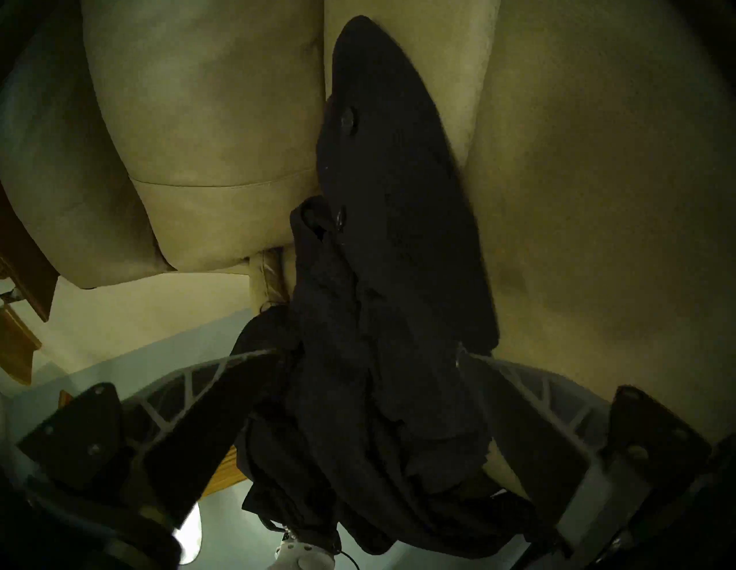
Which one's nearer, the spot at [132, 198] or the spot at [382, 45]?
spot at [382, 45]
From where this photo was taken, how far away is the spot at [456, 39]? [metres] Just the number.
0.140
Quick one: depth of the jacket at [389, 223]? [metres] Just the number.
0.196
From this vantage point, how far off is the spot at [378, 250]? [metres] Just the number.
0.215
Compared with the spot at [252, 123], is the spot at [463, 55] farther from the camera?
No
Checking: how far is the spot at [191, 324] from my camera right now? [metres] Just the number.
1.415
